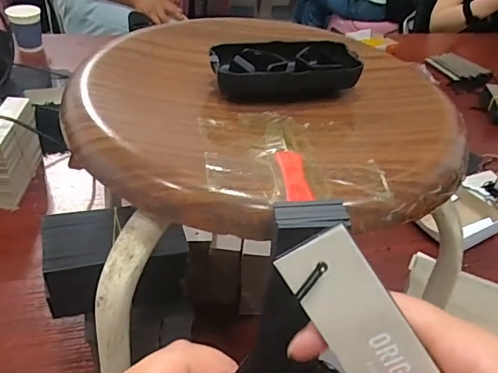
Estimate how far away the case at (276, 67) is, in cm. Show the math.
Edges: (213, 72), (362, 68)
True size ≈ 11.6 cm
Size in the image = √((362 − 213)² + (72 − 68)²) = 149 px
Focal length ≈ 450 px
Depth = focal length × true size / size in the image = 450 × 11.6 / 149 = 35.0 cm
